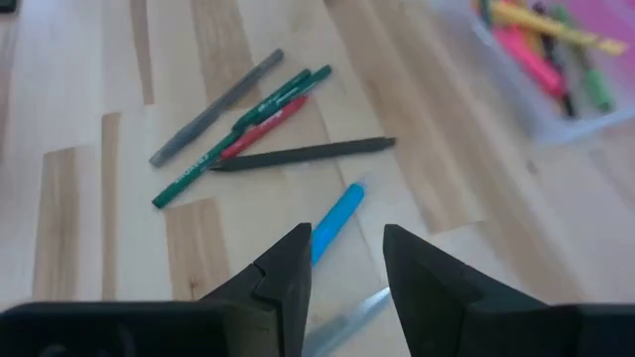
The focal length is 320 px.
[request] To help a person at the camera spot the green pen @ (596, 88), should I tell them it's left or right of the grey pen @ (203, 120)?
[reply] right
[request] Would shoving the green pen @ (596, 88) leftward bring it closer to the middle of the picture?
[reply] yes
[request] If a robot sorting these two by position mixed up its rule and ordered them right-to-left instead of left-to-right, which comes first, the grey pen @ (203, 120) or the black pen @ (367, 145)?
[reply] the black pen
